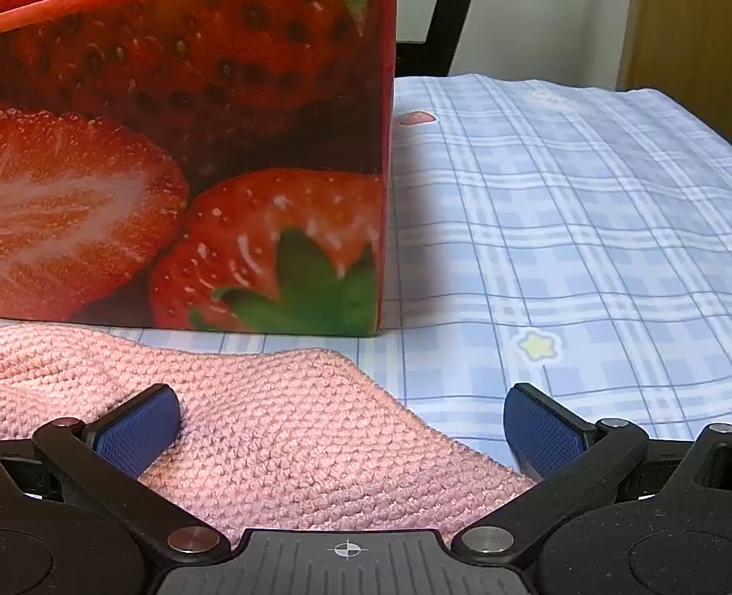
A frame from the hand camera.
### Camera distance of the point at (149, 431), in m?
approximately 0.11 m

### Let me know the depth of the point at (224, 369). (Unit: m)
approximately 0.14 m

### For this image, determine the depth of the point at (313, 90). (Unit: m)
approximately 0.12 m

